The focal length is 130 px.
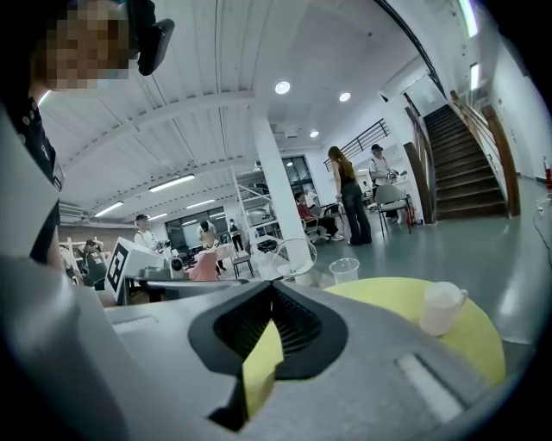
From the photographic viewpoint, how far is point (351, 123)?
520.0cm

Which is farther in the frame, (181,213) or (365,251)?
(181,213)

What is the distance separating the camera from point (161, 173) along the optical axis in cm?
251.3

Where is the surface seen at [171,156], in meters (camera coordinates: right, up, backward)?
(-2.092, 1.238, -2.130)

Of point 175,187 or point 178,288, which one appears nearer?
point 178,288

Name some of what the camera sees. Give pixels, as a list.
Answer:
- clear cup [344, 270]
- white cup [440, 307]

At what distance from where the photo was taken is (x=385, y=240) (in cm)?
162.9

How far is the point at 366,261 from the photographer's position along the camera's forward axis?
1.380 metres

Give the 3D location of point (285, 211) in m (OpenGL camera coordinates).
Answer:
(0.171, 0.071, -1.780)

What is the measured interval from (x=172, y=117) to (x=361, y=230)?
10.480ft

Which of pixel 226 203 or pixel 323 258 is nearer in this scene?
pixel 323 258

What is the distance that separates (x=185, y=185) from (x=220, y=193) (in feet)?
4.240

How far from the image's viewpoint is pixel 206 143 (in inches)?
87.98

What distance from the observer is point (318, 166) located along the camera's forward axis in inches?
273.53

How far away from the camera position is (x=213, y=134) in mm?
2080

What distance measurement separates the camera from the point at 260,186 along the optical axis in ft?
6.551

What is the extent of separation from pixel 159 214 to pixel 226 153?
3.695 metres

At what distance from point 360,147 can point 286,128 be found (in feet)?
12.518
